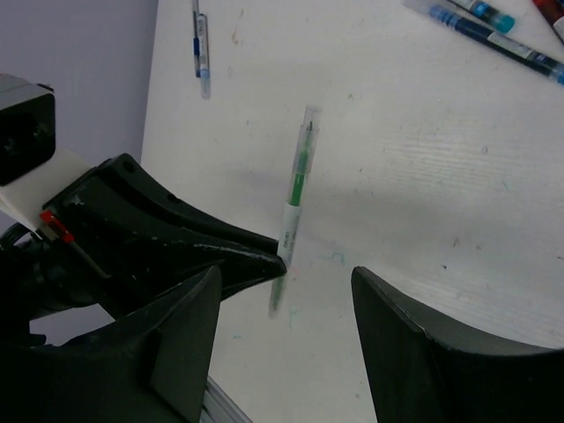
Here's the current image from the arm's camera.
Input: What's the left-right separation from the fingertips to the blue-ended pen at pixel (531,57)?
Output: 14.8 centimetres to the right
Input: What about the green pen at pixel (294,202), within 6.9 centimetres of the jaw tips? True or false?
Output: true
